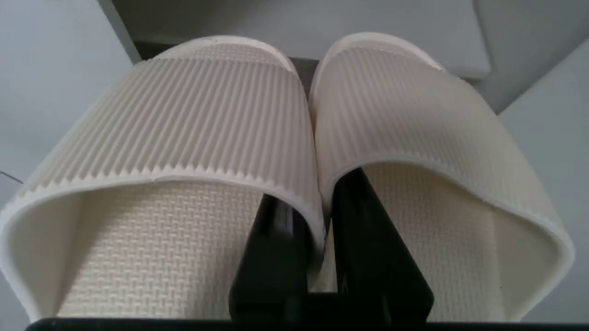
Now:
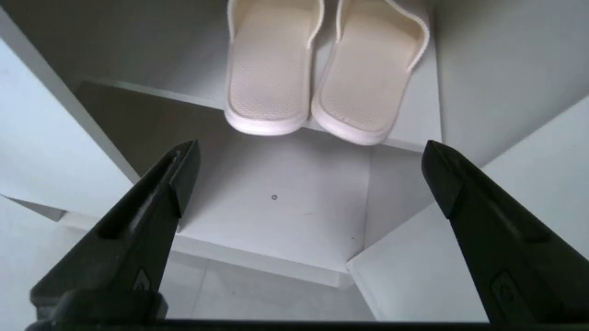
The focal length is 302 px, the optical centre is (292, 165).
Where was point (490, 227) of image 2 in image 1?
on the gripper
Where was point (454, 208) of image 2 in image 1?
on the gripper
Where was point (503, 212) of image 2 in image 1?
on the gripper
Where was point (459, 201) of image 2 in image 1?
on the gripper
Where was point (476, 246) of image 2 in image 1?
on the gripper
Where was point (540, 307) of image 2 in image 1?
on the gripper
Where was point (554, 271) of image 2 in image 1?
on the gripper
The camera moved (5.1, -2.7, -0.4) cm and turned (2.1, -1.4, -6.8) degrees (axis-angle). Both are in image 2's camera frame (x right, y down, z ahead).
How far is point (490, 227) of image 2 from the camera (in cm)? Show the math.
Same point in image 1: it moves with the camera, so can't triangulate
Depth ≈ 8.4 cm
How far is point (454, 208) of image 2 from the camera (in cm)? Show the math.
Same point in image 1: it moves with the camera, so can't triangulate
Depth ≈ 10.5 cm
